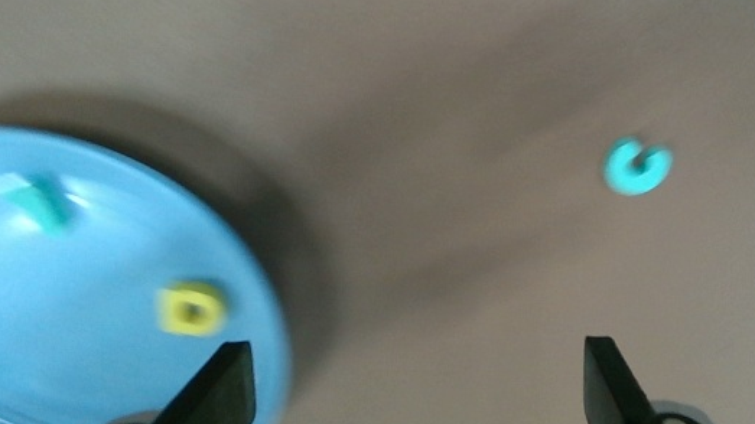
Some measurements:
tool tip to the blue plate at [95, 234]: 6.6 inches.
